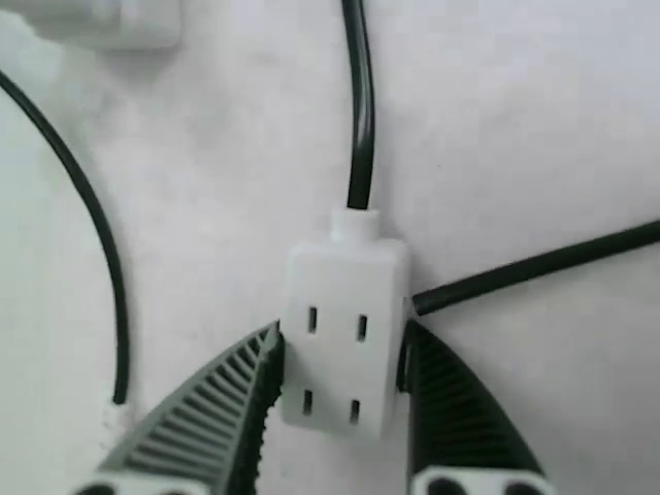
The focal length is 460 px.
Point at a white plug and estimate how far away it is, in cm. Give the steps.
Location: (347, 291)
Edge pixels: (329, 432), (357, 210)
Apparent span = sqrt((357 - 329)**2 + (432 - 210)**2) = 224 px
Physical span ~ 5.7 cm
Distance from the camera = focal length * physical span / apparent span = 460 * 5.7 / 224 = 11.7 cm
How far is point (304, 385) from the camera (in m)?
0.118
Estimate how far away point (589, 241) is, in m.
0.122
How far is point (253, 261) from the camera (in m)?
0.147
